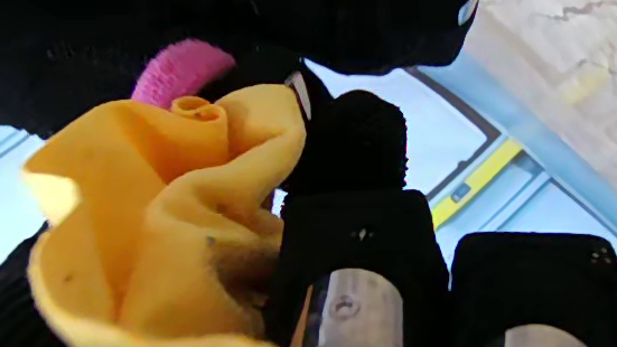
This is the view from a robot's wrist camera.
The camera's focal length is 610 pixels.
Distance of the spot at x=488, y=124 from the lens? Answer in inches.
22.2 inches
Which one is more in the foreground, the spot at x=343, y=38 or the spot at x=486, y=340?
The spot at x=486, y=340
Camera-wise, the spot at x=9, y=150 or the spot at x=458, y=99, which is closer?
The spot at x=458, y=99
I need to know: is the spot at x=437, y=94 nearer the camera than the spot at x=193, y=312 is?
No
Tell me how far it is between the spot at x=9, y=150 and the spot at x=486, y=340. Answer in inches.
35.6 inches
